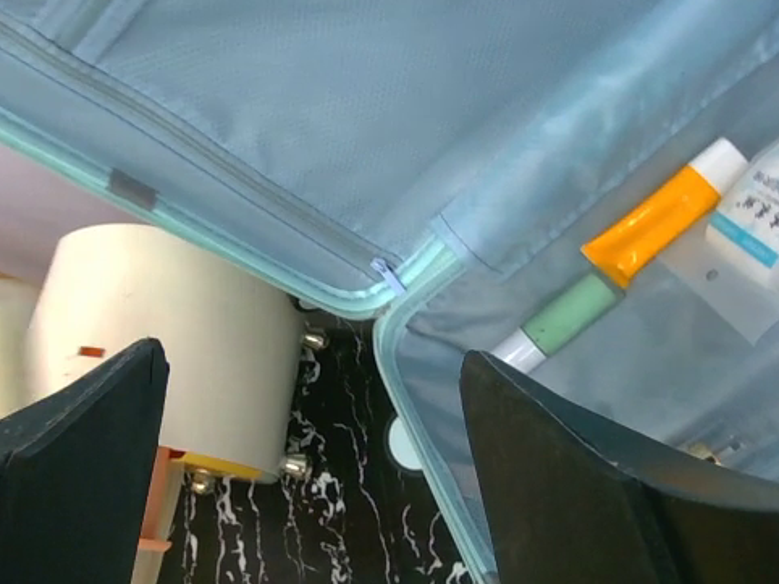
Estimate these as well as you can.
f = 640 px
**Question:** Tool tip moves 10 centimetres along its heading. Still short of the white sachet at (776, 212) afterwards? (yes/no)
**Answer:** yes

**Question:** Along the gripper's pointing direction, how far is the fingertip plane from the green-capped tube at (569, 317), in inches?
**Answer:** 7.8 inches

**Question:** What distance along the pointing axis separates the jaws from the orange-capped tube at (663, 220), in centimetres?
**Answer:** 23.6 centimetres

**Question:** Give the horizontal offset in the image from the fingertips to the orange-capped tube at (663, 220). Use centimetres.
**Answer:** 24.9 centimetres right

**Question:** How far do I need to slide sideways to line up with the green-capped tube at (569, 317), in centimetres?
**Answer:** 19.1 centimetres right

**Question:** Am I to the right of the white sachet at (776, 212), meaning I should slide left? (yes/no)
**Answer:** no

